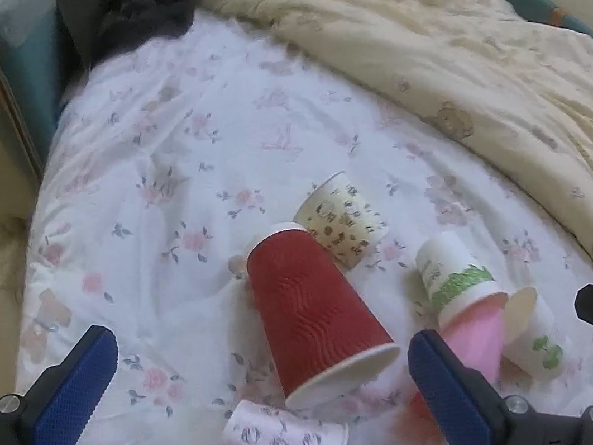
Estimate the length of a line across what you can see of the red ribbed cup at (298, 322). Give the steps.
True size ~ 6.9 cm
Opposite edges: (269, 344), (349, 284)
Apparent size = sqrt((349 - 269)**2 + (344 - 284)**2) = 100 px
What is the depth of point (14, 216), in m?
0.795
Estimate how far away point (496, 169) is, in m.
0.396
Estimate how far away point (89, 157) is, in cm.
35.4
